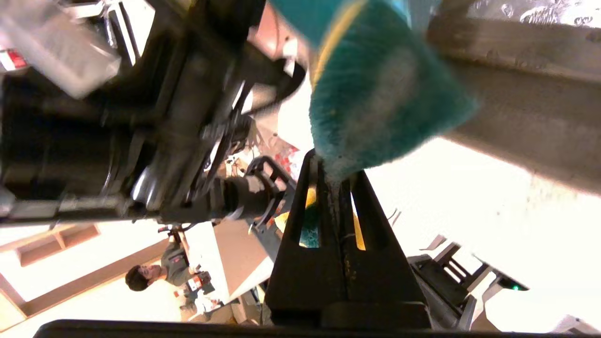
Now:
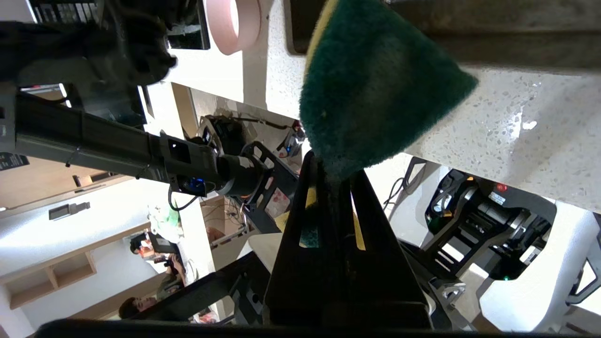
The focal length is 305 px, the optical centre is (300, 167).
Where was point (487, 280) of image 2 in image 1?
[495, 287]
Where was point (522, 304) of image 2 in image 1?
[530, 315]
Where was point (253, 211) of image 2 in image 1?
[263, 233]
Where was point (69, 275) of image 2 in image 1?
[75, 236]
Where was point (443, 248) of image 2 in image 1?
[454, 257]
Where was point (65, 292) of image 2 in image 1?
[72, 252]
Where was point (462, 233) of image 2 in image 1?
hidden
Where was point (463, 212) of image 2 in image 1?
hidden
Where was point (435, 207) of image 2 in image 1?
hidden
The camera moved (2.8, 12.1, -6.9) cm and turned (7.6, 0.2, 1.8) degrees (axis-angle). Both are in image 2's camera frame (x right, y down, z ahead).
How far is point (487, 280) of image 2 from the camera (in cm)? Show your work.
In image 1: (495, 287)
Lens distortion: small
Corrected for the turn = (495, 287) rotated by (-7.6, -0.2, -1.8) degrees = (510, 329)
Disparity in y = 329 − 280 = 49 px
Pixels from centre = 329 − 167 = 162 px
Depth = (focal length × move down − pixels from centre × move ahead) ÷ disparity = (305 × 12.1 − 162 × (-6.9)) ÷ 49 = (3690.5 − (-1117.8)) ÷ 49 = 4808.3 ÷ 49 = 98.1 cm
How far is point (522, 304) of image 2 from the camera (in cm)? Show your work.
In image 1: (530, 315)
Lens distortion: small
Corrected for the turn = (530, 315) rotated by (-7.6, -0.2, -1.8) degrees = (551, 360)
Disparity in y = 360 − 304 = 56 px
Pixels from centre = 360 − 167 = 193 px
Depth = (focal length × move down − pixels from centre × move ahead) ÷ disparity = (305 × 12.1 − 193 × (-6.9)) ÷ 56 = (3690.5 − (-1331.7)) ÷ 56 = 5022.2 ÷ 56 = 89.7 cm
